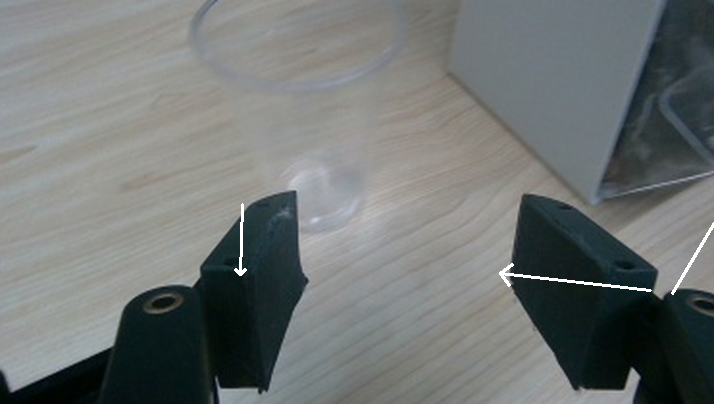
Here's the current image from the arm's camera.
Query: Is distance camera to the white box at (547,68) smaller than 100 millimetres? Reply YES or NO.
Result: NO.
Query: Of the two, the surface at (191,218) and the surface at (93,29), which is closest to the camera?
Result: The surface at (191,218).
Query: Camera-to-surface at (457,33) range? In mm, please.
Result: ~251 millimetres.
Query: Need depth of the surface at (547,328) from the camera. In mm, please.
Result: ~87 millimetres.
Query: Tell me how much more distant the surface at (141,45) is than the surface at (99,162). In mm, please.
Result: ~62 millimetres.
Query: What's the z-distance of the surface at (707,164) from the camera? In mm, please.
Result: ~164 millimetres.
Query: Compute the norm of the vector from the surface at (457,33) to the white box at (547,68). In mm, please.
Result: ~70 millimetres.
